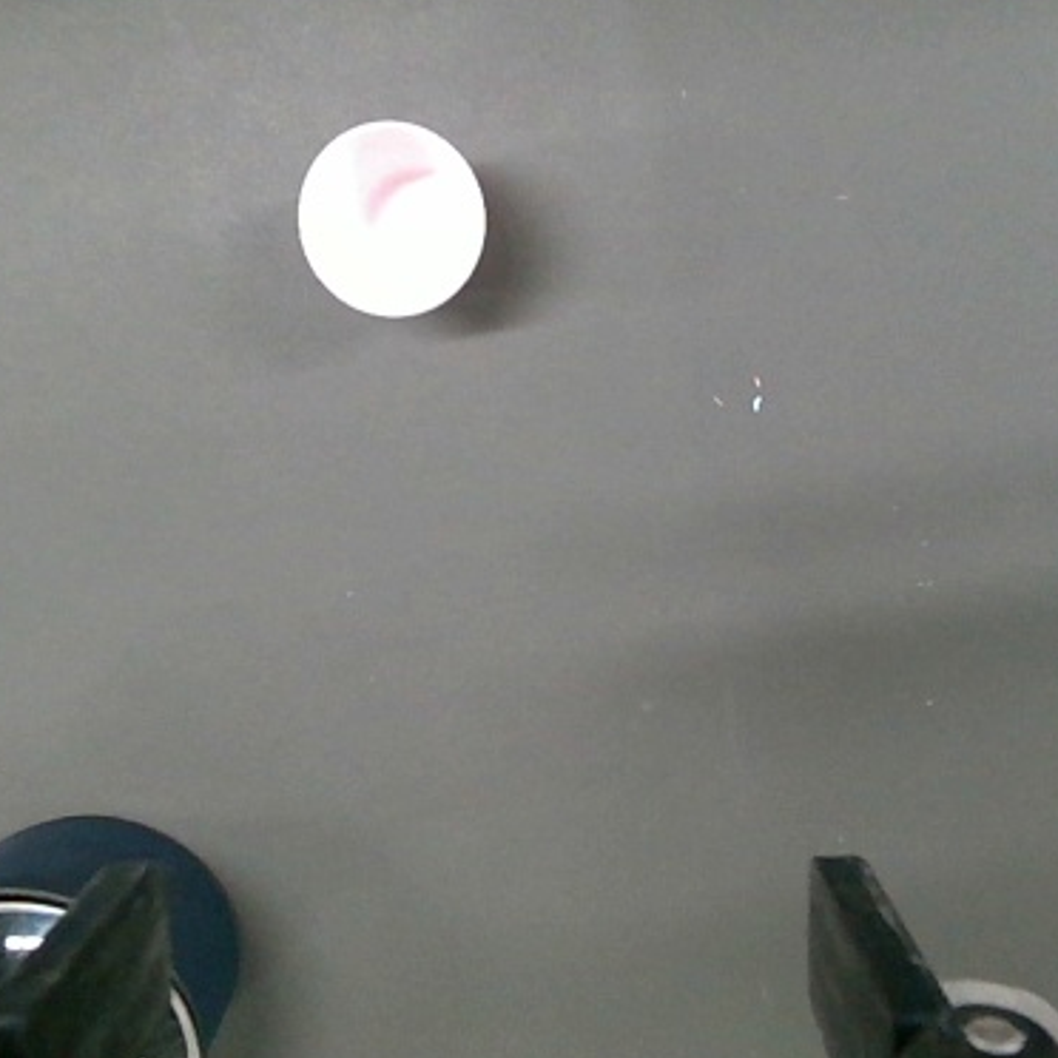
To pick up the pink cup, how wide is it across? Use a full sentence.
A gripper closing on the pink cup needs an opening of about 0.079 meters.
